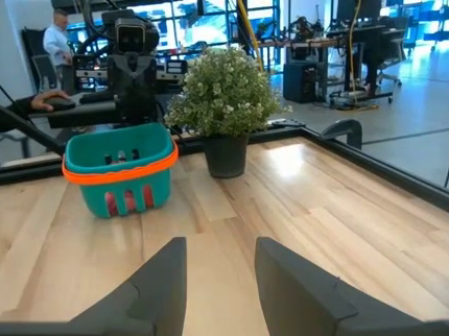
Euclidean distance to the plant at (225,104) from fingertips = 16.8 inches
